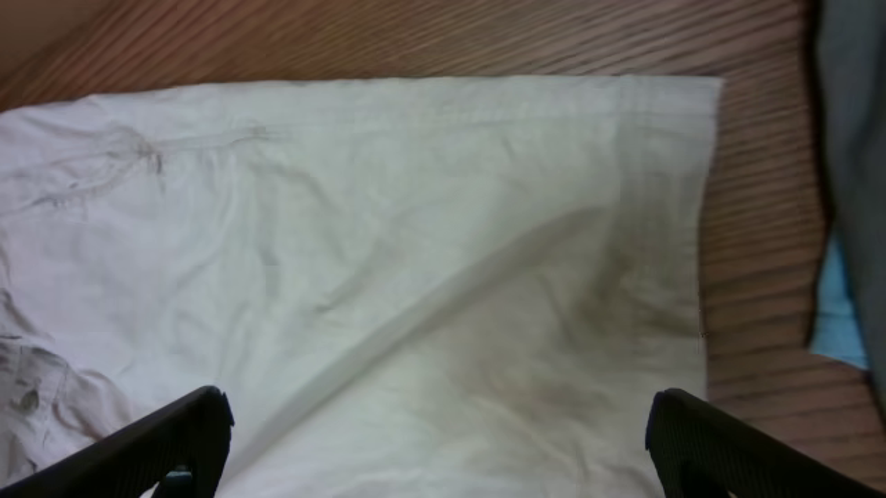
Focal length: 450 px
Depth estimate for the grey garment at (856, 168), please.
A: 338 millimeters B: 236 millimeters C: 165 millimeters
C: 165 millimeters
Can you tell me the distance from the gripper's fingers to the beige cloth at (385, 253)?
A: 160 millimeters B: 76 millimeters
A: 160 millimeters
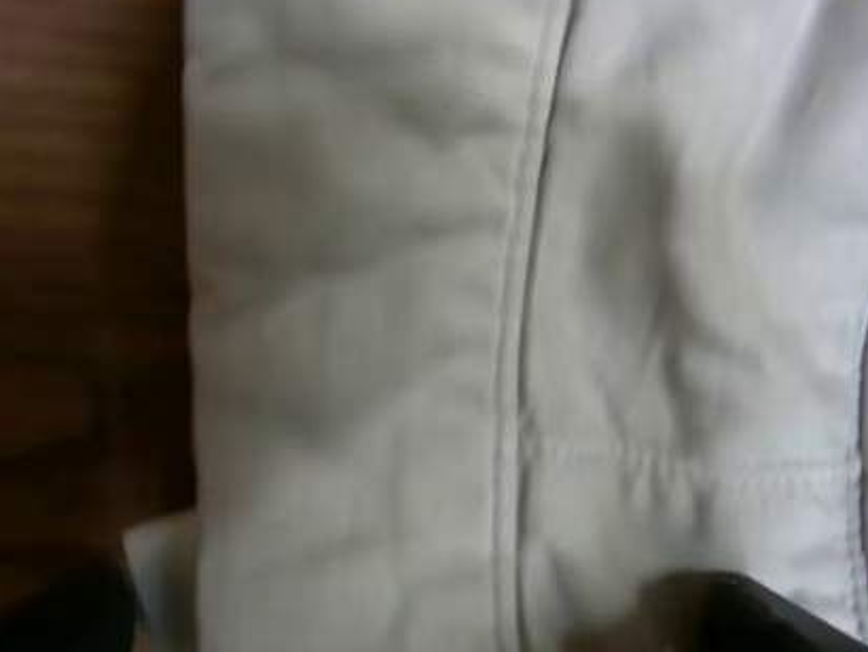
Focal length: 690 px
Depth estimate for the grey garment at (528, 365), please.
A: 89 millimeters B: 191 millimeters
A: 89 millimeters
